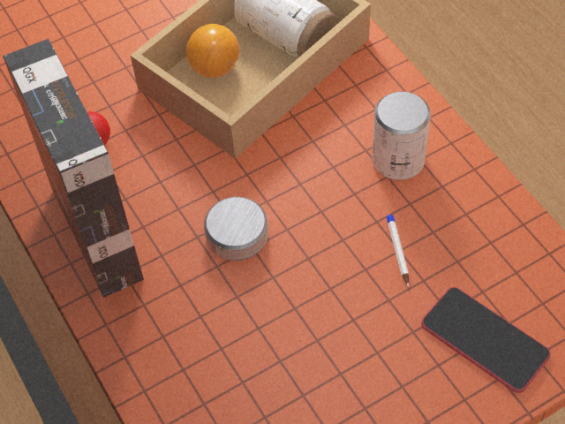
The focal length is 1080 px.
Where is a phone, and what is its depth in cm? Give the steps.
Position in the image: (485, 339)
Edges: (435, 304), (537, 374)
Span in pixels = √((537 - 435)² + (374 - 304)²) = 124 px
True span ≈ 15.3 cm
Depth = focal length × true span / span in pixels = 1080 × 15.3 / 124 = 133.3 cm
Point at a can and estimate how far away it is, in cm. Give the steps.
Position in the image: (400, 135)
Edges: (398, 180), (403, 92)
Span in pixels = √((403 - 398)² + (180 - 92)²) = 88 px
True span ≈ 12.4 cm
Depth = focal length × true span / span in pixels = 1080 × 12.4 / 88 = 152.2 cm
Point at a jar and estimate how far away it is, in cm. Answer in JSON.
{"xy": [287, 22], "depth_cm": 156.4}
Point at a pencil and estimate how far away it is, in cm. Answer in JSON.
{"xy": [398, 248], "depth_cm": 142.5}
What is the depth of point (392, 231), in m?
1.441
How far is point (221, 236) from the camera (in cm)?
141.6
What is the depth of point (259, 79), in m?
1.607
